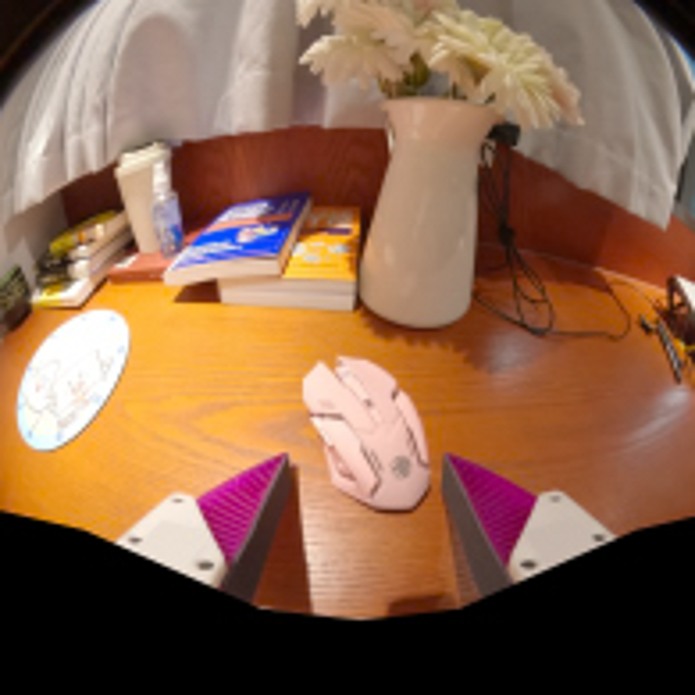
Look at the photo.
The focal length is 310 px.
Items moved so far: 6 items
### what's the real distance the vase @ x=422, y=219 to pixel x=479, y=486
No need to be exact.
That's roughly 21 centimeters.

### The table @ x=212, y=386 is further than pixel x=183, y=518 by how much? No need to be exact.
Something like 16 centimeters.

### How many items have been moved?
6 items have been moved so far.

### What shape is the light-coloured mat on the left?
The mat is round.

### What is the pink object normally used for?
It is normally used to move a pointer and click on a computer.

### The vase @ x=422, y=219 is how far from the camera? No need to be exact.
I'd say 25 centimeters.

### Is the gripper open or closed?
The gripper is open.

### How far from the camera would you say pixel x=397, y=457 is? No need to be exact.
It's 17 centimeters away.

